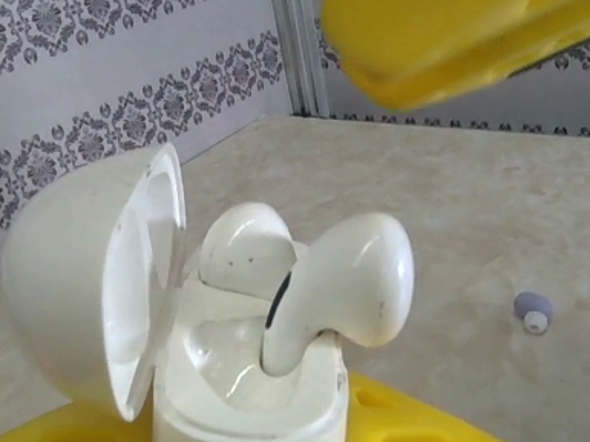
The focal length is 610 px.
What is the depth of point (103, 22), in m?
0.61
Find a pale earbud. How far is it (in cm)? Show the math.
Location: (245, 252)
Edges: (239, 294), (259, 202)
Size in pixels = √((259 − 239)² + (294 − 202)²) = 94 px
Real size ≈ 1.3 cm
Distance from the camera = focal length × real size ÷ size in pixels = 610 × 1.3 ÷ 94 = 8.4 cm
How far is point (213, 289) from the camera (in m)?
0.08
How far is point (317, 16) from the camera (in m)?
0.80
